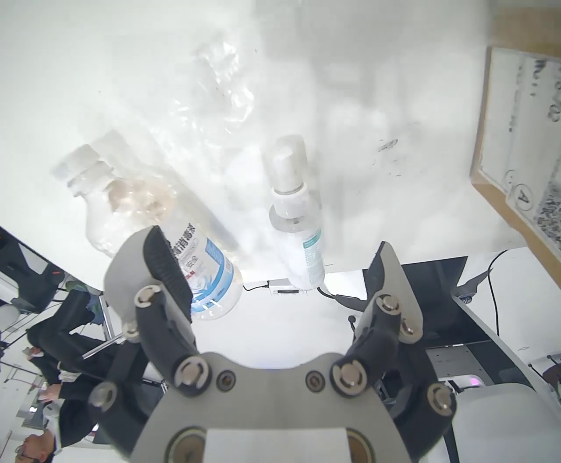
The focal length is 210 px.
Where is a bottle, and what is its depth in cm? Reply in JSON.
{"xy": [121, 206], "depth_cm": 14.5}
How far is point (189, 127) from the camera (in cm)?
13.8
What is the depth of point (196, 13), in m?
0.10
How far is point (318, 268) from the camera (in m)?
0.19
